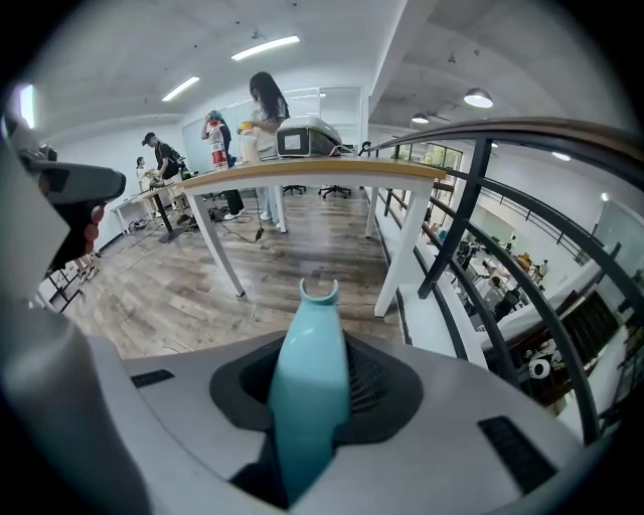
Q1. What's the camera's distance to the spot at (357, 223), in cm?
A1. 181

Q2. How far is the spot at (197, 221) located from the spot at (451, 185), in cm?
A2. 834

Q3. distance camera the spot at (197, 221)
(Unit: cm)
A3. 62

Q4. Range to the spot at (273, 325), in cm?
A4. 78

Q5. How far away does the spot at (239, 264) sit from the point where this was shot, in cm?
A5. 122

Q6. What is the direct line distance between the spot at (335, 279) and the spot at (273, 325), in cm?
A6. 52

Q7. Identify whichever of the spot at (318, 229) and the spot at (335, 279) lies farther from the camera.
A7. spot at (318, 229)

